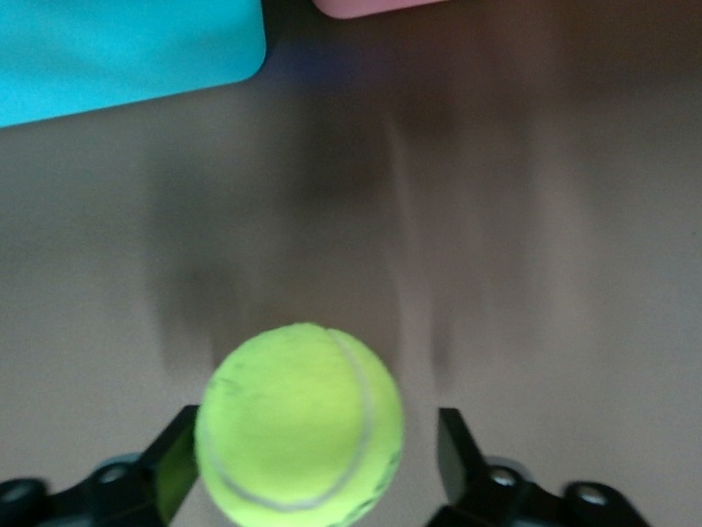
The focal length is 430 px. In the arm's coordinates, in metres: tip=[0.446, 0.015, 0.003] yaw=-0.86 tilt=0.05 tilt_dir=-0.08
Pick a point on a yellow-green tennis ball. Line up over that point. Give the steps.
Yellow-green tennis ball: pixel (298, 425)
Going straight down, the gripper lands at: (325, 419)
Offset right in the image ≈ -0.006 m
Offset up in the image ≈ 0.018 m
Image right, in the arm's axes = (cos(yaw), sin(yaw)) = (cos(-0.86), sin(-0.86)) = (0.652, -0.758)
Image up, in the arm's axes = (-sin(yaw), cos(yaw)) = (0.758, 0.652)
Move = offset right × image right + offset up × image up = -0.006 × (0.652, -0.758) + 0.018 × (0.758, 0.652) = (0.010, 0.016) m
Goal = tip + move = (0.446, 0.015) + (0.010, 0.016) = (0.456, 0.031) m
Distance to move = √(0.010² + 0.016²) = 0.019 m
Lined up before the move (within 0.02 m)? 0.019 < 0.02, so yes
